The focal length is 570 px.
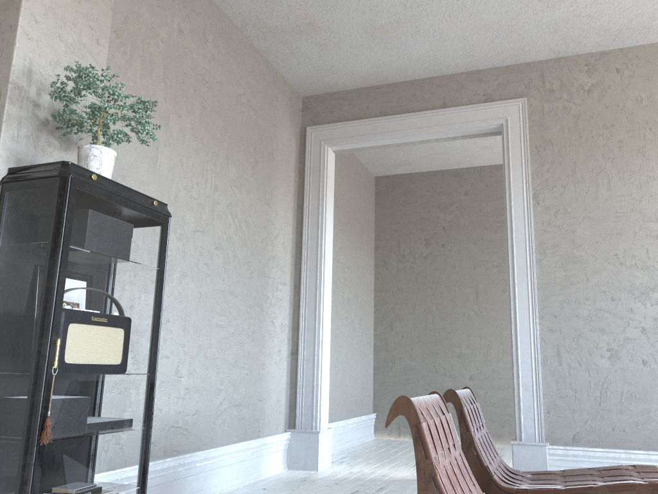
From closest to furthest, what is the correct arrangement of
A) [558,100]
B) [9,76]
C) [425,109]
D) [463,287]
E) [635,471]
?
[9,76], [635,471], [558,100], [425,109], [463,287]

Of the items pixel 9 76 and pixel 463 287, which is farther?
pixel 463 287

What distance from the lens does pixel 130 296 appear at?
2153mm

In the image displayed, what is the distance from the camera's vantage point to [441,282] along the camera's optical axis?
22.8ft

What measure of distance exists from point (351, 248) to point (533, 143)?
258cm

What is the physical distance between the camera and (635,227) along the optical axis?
4.17m

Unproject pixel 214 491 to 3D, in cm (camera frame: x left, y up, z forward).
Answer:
(89, -156, 363)

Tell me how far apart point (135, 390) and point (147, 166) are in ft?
4.94

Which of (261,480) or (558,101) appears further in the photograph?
(558,101)

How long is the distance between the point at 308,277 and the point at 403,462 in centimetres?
186

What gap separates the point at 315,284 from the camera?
4.89m

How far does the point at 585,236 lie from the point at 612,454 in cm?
154

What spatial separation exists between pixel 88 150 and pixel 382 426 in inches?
215

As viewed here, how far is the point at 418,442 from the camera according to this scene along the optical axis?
1711mm

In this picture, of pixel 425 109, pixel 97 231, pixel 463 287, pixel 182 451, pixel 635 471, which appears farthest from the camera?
pixel 463 287

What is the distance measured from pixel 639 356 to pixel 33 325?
3764 millimetres

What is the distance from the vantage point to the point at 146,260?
2.25 m

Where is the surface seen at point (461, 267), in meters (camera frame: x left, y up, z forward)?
(-1.30, -0.25, 6.90)

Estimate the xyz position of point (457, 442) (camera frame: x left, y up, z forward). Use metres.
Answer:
(-0.39, -0.73, 2.13)

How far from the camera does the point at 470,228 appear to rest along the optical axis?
6.97 meters

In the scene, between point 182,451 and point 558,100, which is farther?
point 558,100

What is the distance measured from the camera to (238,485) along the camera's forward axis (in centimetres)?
389

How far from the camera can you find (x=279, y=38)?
14.5 ft
